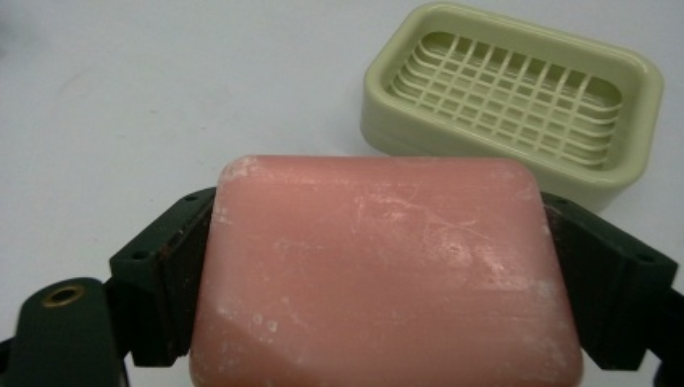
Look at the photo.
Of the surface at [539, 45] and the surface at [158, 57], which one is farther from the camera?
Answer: surface at [158, 57]
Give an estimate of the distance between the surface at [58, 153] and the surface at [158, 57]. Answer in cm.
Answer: 8.6
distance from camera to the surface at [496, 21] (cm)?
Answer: 18.0
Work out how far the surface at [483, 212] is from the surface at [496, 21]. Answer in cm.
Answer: 14.9
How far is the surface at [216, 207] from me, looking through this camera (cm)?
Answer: 7.8
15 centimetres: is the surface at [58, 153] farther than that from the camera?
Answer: Yes.
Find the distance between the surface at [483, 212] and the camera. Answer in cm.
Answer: 7.4
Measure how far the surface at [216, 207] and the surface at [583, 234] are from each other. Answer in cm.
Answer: 7.8
